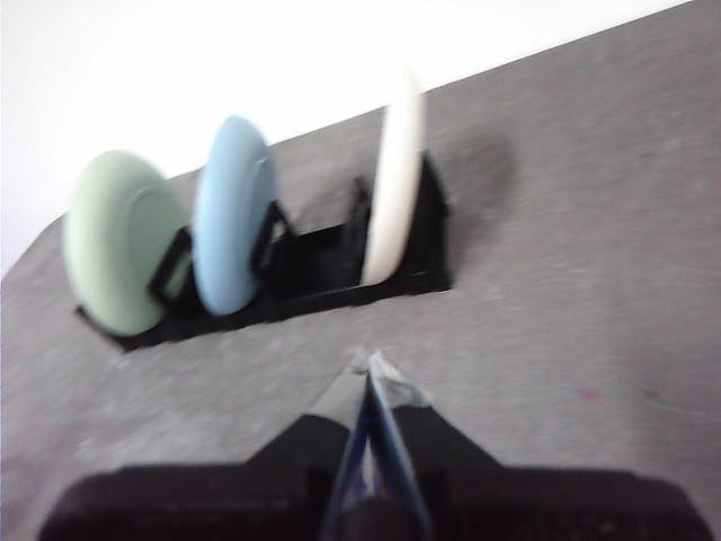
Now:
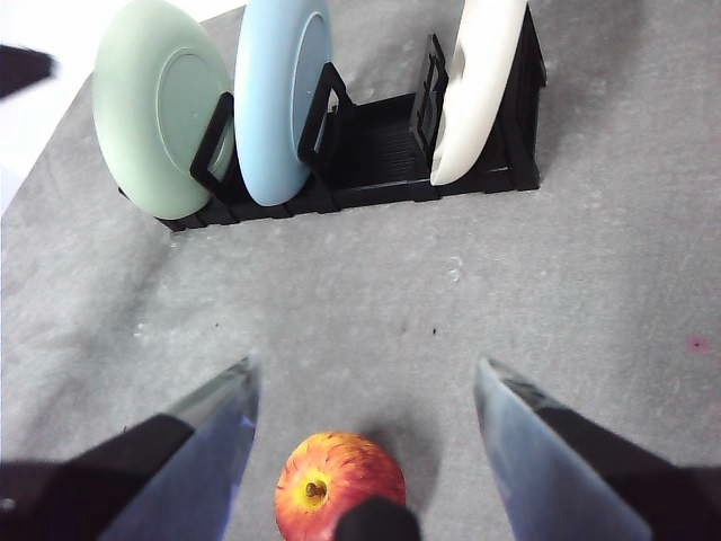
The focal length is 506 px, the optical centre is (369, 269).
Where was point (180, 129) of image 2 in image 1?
[143, 252]
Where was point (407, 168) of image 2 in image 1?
[343, 280]
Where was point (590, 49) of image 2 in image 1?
[482, 187]
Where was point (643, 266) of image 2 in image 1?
[538, 340]
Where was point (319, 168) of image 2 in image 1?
[267, 284]
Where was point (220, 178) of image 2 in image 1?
[173, 298]
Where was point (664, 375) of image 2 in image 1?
[564, 423]
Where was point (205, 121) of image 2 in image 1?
[165, 248]
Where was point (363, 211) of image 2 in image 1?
[307, 318]
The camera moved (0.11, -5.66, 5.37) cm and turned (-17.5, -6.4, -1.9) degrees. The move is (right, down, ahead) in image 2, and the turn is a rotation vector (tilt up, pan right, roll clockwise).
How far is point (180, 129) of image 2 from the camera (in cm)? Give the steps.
Match in image 1: (143, 252)
Lens distortion: small
Corrected for the turn = (143, 252) rotated by (17.5, 6.4, 1.9) degrees = (200, 88)
Shift in y = 88 - 129 = -41 px
Pixels from centre = 88 - 269 = -181 px
Depth = (focal length * move down - pixels from centre * move ahead) / shift = (506 * (-5.66) - (-181) * 5.37) / (-41) = (-2863.96 - (-971.97)) / (-41) = -1891.99 / (-41) = 46.1 cm
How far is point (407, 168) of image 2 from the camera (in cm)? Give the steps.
Match in image 1: (343, 280)
Lens distortion: small
Corrected for the turn = (343, 280) rotated by (17.5, 6.4, 1.9) degrees = (402, 121)
Shift in y = 121 - 168 = -47 px
Pixels from centre = 121 - 269 = -148 px
Depth = (focal length * move down - pixels from centre * move ahead) / shift = (506 * (-5.66) - (-148) * 5.37) / (-47) = (-2863.96 - (-794.76)) / (-47) = -2069.2 / (-47) = 44.0 cm
